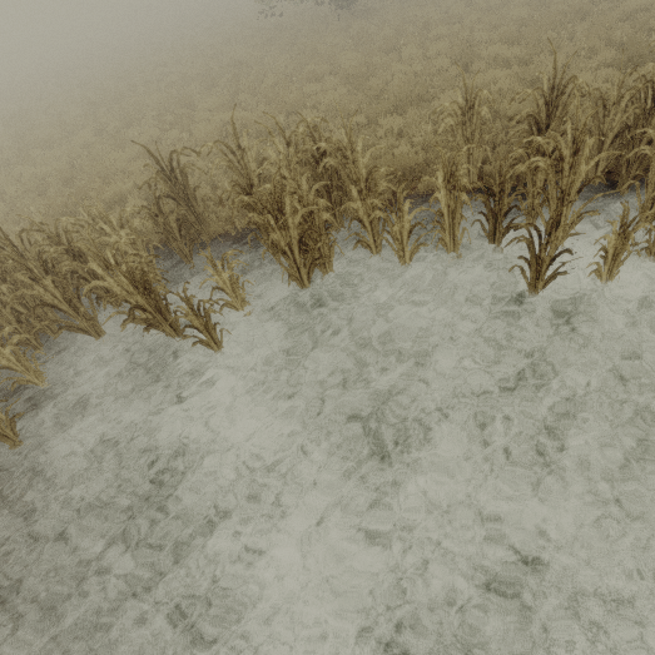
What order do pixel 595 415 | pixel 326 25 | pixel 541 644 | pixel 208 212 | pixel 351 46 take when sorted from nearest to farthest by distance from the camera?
pixel 541 644 < pixel 595 415 < pixel 208 212 < pixel 351 46 < pixel 326 25

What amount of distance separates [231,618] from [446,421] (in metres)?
2.63

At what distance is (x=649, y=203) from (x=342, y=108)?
7.03 metres

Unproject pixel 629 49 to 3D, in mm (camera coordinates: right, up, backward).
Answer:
(6190, 5697, -7617)

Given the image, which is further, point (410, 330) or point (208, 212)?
point (208, 212)

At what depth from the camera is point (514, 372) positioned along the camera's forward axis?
4.45m

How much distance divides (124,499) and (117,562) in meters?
0.63

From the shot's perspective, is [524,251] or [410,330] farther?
[524,251]

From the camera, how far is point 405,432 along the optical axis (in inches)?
170

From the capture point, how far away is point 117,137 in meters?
12.4

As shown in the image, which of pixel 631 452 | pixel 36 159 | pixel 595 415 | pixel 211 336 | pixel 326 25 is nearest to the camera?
pixel 631 452

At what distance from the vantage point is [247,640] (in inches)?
137

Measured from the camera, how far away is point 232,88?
13387mm

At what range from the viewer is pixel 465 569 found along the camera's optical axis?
3428mm

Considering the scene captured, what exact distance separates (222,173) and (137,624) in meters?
7.71

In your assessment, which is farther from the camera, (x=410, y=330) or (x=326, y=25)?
(x=326, y=25)

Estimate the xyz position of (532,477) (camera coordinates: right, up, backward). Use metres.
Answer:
(1.91, -1.38, -3.73)

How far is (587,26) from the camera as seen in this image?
959 centimetres

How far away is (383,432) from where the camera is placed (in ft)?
14.4

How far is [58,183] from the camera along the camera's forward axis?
11.5 metres

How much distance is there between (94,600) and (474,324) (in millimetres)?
4844
